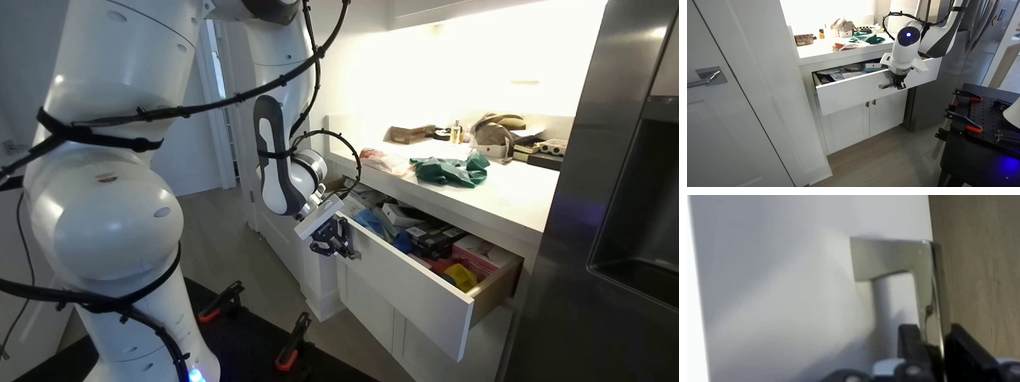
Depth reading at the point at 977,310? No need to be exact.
roughly 95 cm

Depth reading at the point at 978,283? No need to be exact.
roughly 95 cm

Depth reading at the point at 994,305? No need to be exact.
roughly 93 cm

